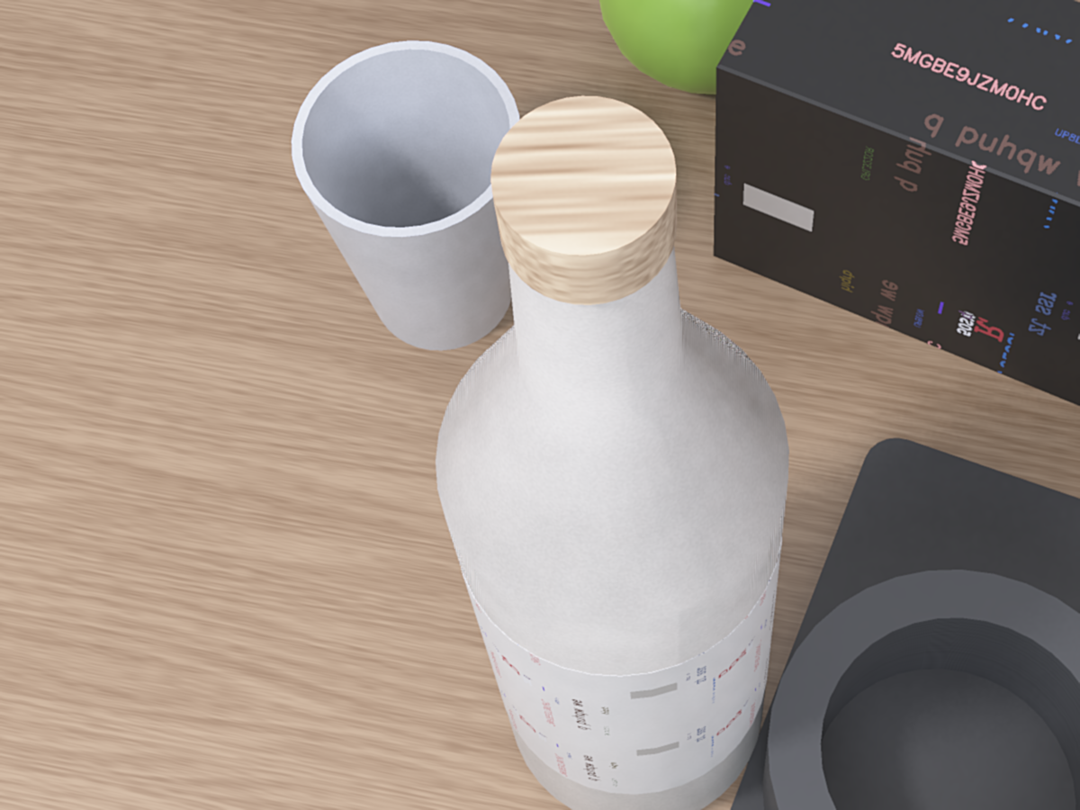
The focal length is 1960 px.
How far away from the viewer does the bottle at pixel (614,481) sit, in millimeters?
Around 377 mm
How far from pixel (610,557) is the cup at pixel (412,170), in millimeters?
Around 269 mm
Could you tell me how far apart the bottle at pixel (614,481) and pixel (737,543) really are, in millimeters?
Around 39 mm
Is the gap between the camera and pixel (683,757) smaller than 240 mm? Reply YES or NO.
NO
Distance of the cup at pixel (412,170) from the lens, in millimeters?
Around 632 mm
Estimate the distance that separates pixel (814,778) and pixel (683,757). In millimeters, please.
Around 41 mm
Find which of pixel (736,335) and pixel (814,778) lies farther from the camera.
Pixel (736,335)
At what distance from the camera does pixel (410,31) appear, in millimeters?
Around 699 mm
